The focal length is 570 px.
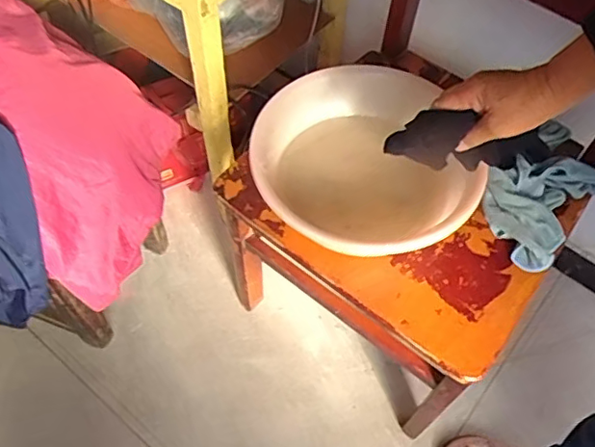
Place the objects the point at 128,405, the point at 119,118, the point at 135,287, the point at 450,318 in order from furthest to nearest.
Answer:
the point at 135,287 → the point at 128,405 → the point at 119,118 → the point at 450,318

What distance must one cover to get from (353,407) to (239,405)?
0.203 metres

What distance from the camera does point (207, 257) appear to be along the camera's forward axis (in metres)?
1.169

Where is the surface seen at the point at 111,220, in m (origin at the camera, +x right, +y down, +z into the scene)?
(-0.231, -0.004, 0.701)

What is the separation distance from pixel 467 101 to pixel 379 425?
2.089 ft

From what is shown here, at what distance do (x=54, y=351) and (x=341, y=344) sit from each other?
0.536 metres

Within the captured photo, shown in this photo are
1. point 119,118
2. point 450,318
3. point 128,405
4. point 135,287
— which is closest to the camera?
point 450,318

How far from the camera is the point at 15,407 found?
100.2cm

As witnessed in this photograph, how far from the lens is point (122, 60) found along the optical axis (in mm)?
1348

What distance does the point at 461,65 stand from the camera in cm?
92.3

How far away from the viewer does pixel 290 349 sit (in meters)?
1.057

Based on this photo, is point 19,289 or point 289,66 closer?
point 19,289

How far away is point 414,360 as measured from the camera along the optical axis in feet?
2.517

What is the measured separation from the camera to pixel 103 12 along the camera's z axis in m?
1.108

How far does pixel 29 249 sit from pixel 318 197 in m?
0.350

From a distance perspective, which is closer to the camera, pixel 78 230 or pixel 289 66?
pixel 78 230

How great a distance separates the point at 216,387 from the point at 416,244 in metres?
0.557

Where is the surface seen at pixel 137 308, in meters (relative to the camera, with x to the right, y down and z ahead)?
(-0.312, 0.166, 1.104)

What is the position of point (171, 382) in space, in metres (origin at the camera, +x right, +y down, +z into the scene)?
(-0.227, 0.288, 1.024)

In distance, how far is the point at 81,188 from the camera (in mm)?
677

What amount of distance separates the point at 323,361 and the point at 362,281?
398 millimetres

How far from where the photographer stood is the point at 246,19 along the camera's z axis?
95.5 cm
